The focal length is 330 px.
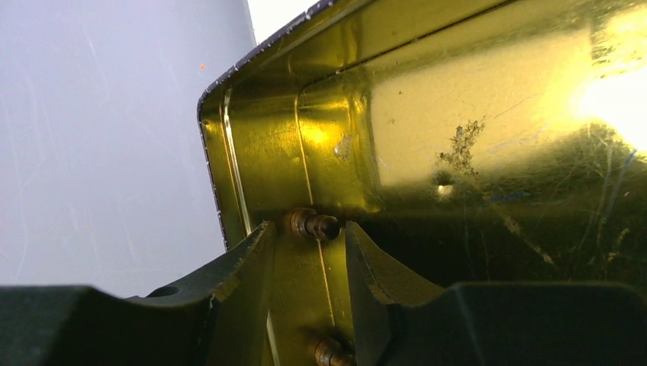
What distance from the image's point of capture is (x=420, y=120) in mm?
114

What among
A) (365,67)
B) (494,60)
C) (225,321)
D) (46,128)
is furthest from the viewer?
(46,128)

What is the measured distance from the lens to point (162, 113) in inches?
8.72

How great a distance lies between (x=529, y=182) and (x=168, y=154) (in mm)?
210

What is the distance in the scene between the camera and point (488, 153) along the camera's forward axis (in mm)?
96

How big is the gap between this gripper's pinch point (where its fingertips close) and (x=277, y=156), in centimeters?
3.6

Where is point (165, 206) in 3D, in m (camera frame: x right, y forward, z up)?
(-0.107, 0.219, -0.013)

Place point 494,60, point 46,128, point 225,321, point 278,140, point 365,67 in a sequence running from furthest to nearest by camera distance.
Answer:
point 46,128 → point 278,140 → point 365,67 → point 494,60 → point 225,321

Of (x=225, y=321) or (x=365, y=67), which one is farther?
(x=365, y=67)

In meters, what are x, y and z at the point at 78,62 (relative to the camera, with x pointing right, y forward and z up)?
(-0.150, 0.197, 0.075)

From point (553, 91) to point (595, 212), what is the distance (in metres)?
0.03

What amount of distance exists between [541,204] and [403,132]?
5.0 cm

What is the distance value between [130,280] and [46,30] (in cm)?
15.6

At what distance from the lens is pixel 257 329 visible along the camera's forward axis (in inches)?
4.00

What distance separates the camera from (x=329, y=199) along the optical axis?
0.16 m

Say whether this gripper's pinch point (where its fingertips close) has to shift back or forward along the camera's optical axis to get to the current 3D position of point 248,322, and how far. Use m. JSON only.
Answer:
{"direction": "back", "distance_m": 0.060}

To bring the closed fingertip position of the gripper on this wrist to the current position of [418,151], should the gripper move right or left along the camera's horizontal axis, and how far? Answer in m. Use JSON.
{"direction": "right", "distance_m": 0.040}

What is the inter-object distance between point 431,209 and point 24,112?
0.22 metres

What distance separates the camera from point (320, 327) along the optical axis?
16.9 centimetres

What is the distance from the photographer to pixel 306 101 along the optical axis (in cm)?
15.7

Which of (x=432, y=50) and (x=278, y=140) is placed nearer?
(x=432, y=50)

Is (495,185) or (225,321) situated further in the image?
(495,185)

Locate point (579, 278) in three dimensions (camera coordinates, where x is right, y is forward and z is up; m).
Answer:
(0.067, 0.087, -0.024)

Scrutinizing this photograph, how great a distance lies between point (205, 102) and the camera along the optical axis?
130mm

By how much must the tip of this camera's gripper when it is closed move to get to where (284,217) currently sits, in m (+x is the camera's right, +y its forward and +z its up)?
(-0.013, 0.006, 0.004)

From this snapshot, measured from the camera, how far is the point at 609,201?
78 millimetres
